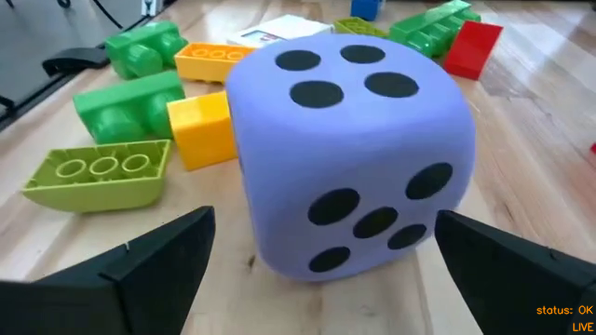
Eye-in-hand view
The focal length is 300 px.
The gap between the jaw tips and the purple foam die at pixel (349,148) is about 0.037 m.
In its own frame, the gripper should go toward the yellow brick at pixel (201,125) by 0.063 m to the left and 0.020 m up.
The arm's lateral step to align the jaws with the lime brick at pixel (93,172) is 0.114 m to the left.
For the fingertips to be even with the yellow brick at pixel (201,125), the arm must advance 0.066 m.
